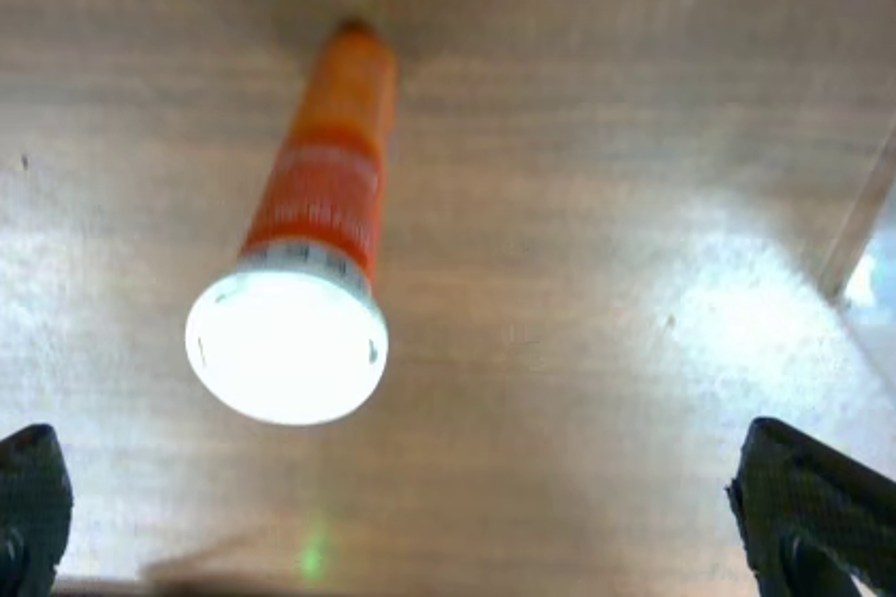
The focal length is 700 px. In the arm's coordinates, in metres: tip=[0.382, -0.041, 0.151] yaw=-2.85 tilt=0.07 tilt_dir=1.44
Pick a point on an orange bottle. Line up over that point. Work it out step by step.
Orange bottle: pixel (286, 331)
Going straight down, the gripper lands at: (423, 75)
Gap right in the image ≈ -0.021 m
Gap up in the image ≈ -0.001 m
Image right, in the arm's axes = (cos(yaw), sin(yaw)) = (cos(-2.85), sin(-2.85)) = (-0.958, -0.287)
Image up, in the arm's axes = (-sin(yaw), cos(yaw)) = (0.287, -0.958)
Move = gap right × image right + gap up × image up = -0.021 × (-0.958, -0.287) + (-0.001) × (0.287, -0.958) = (0.020, 0.007) m
New position = tip + move = (0.382, -0.041) + (0.020, 0.007) = (0.402, -0.034) m
Length of the move = √(0.020² + 0.007²) = 0.021 m
Lined up before the move (within 0.02 m)? 0.021 ≥ 0.02, so no
